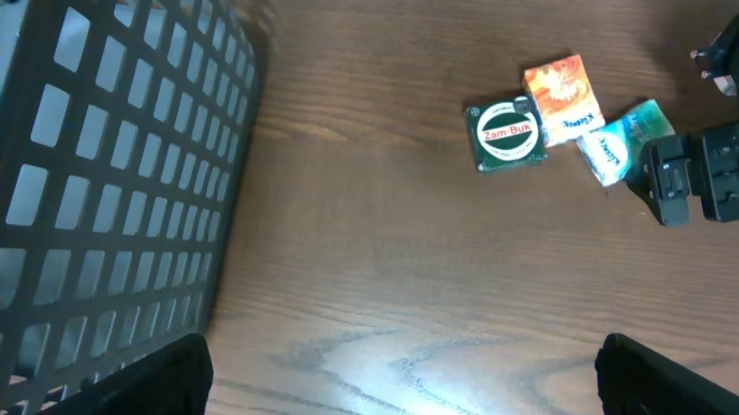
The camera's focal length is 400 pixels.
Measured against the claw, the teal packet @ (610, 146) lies right.
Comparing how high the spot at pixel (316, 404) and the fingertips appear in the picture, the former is lower.
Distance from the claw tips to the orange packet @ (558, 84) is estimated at 349 millimeters.
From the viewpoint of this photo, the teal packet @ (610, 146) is 356 millimeters away.
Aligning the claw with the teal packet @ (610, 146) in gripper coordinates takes 187 millimeters right and 30 millimeters down.
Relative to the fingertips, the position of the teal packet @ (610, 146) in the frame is higher.
